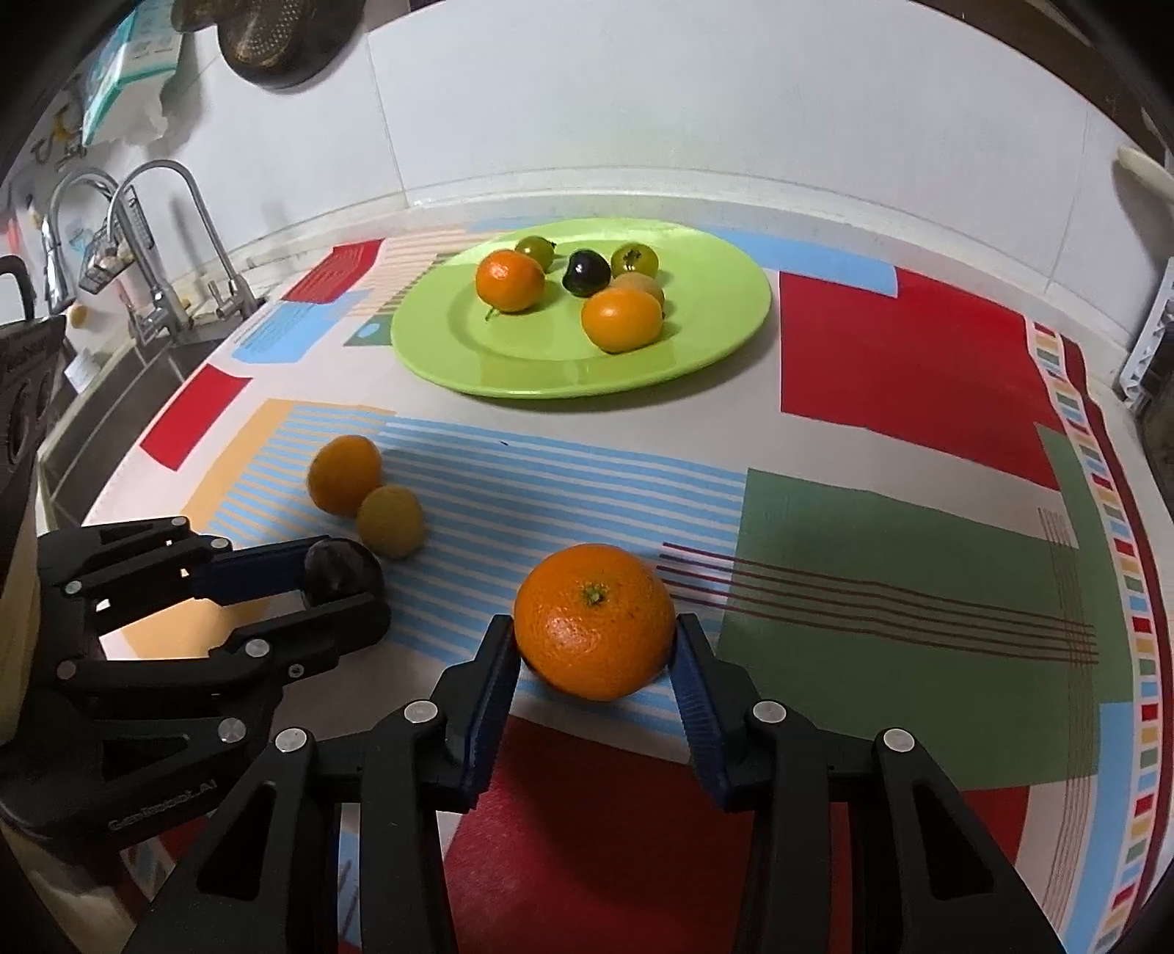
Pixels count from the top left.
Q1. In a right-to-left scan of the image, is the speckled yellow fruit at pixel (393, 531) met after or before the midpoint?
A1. After

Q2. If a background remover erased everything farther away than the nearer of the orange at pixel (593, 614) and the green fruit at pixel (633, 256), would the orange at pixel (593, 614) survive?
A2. Yes

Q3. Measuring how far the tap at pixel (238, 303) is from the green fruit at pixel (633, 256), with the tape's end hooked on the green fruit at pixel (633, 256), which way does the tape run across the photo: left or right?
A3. Left

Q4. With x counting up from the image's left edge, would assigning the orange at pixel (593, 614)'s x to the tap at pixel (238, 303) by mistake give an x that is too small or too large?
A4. Too large

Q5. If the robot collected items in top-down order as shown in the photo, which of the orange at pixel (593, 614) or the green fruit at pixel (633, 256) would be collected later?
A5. The orange

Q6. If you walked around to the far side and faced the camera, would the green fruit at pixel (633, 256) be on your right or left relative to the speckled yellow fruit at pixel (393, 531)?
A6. Left

